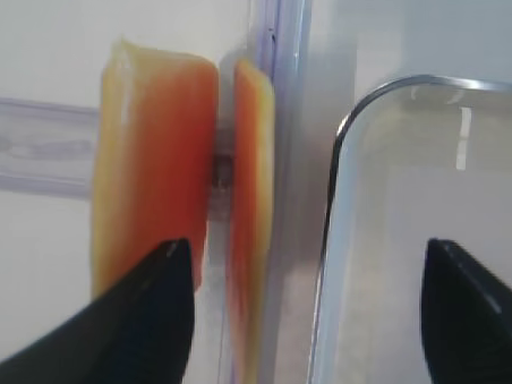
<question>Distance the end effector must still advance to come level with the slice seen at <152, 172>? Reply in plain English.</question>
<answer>Looking down the gripper's axis, the fingertips are behind the slice seen at <152, 172> by 1.4 cm.</answer>
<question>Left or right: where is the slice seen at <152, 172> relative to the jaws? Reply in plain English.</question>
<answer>To center on the slice seen at <152, 172>, the arm must translate left.</answer>
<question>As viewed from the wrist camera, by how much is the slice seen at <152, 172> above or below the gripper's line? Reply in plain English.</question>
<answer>For the arm to point straight at the slice seen at <152, 172>, its up/down shift in the gripper's own frame is 1.5 cm up.</answer>
